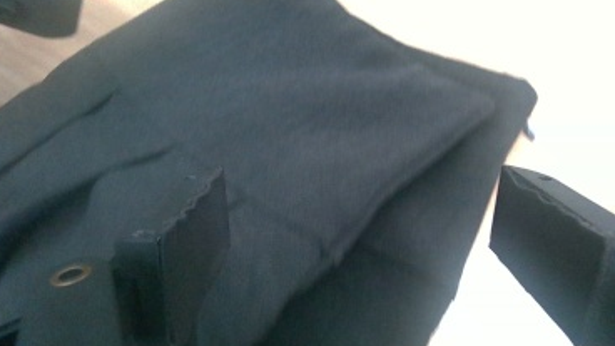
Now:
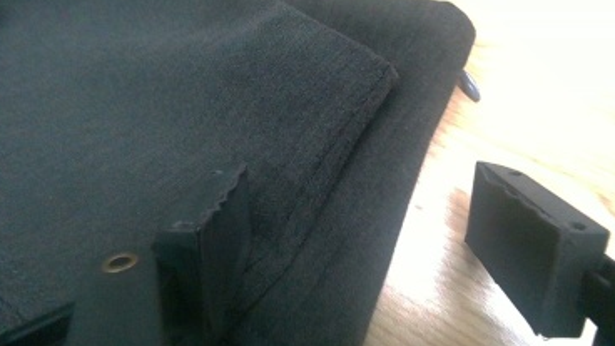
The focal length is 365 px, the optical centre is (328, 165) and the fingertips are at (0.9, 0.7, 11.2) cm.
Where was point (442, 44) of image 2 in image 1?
[518, 101]
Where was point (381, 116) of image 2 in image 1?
[471, 139]
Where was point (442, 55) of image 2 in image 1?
[517, 108]
